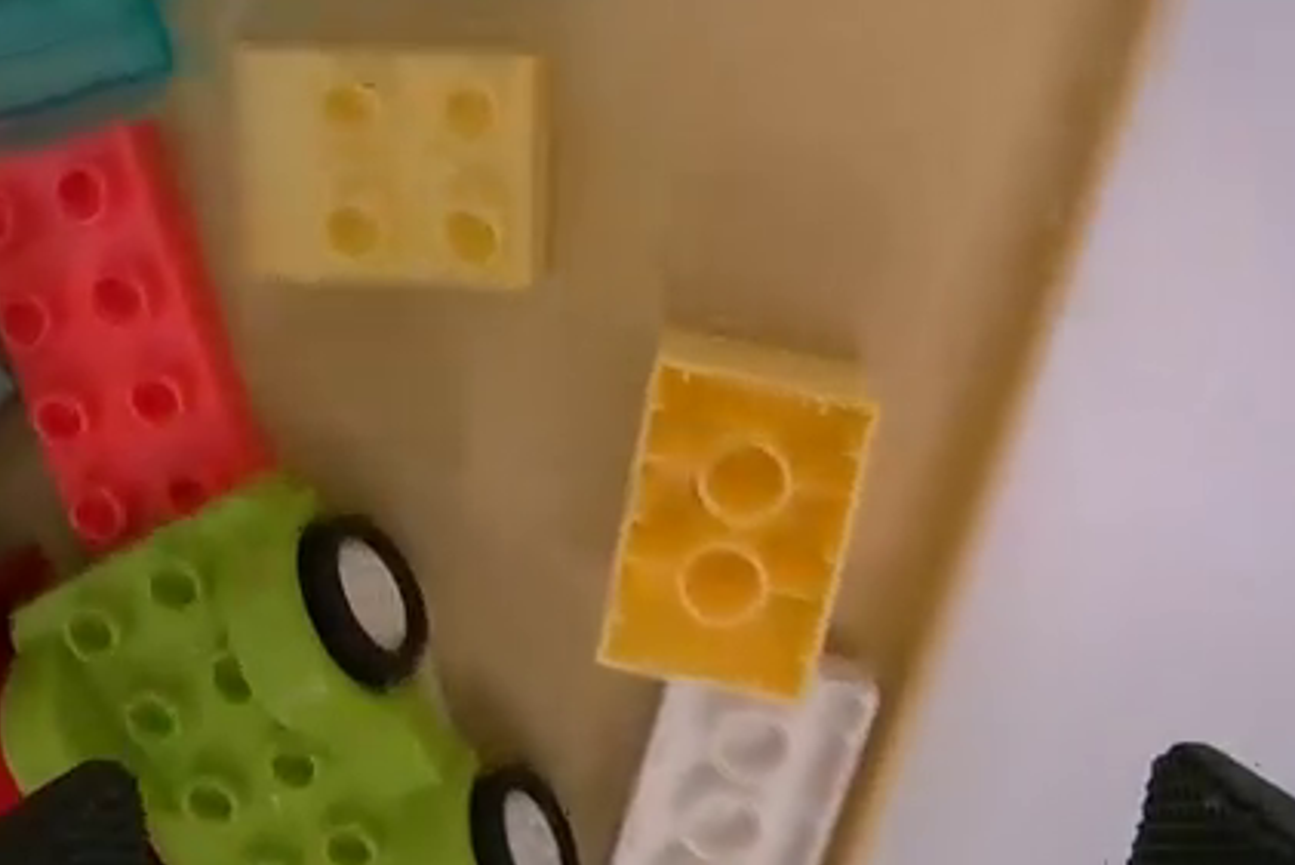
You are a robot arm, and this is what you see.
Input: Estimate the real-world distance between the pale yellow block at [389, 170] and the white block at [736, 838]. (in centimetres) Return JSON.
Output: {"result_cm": 11.9}
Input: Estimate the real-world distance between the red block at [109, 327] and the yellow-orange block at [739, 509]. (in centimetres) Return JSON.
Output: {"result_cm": 9.9}
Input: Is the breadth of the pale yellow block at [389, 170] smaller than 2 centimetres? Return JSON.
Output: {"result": false}
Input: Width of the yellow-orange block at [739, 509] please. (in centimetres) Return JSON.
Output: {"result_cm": 3.2}
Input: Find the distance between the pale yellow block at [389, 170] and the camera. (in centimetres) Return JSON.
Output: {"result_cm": 16.5}
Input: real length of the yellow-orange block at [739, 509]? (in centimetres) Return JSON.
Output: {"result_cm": 5.0}
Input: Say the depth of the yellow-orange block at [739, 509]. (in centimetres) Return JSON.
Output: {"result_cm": 17.1}
